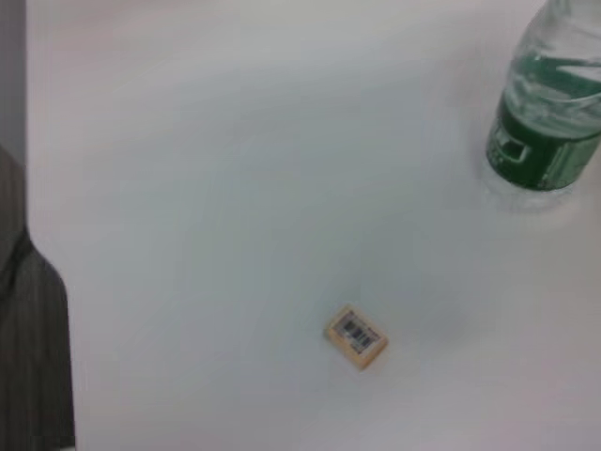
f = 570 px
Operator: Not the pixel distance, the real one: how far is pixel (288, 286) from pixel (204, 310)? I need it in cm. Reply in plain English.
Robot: Close to 5.4 cm.
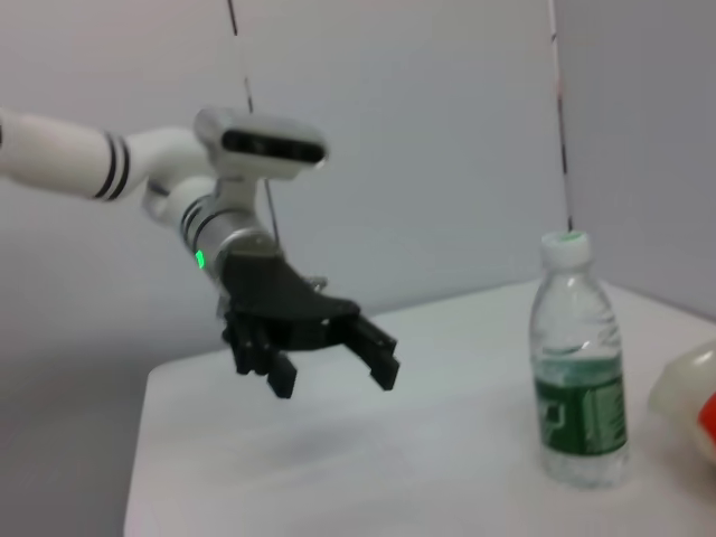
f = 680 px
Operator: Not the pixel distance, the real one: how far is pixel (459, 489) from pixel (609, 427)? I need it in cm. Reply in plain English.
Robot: Close to 11.7 cm.
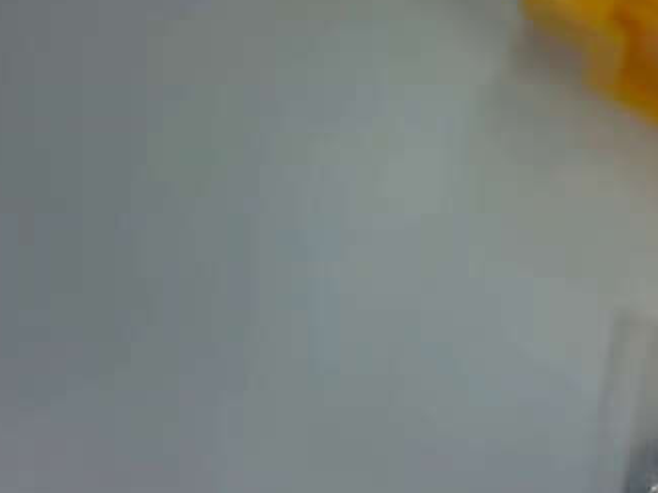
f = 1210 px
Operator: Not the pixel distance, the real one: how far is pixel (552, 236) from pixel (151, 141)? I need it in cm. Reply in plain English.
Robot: Close to 7.0 cm.
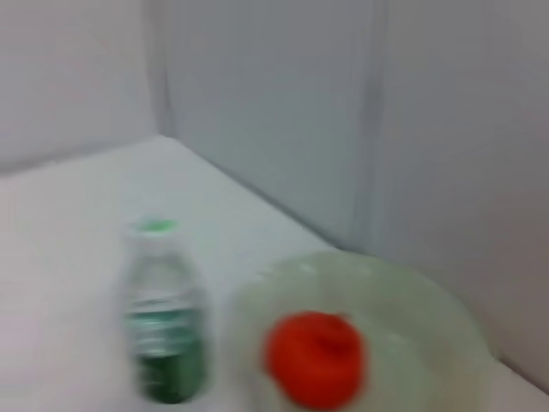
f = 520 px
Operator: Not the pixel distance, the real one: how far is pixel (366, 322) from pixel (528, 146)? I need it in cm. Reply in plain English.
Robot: Close to 22.7 cm.
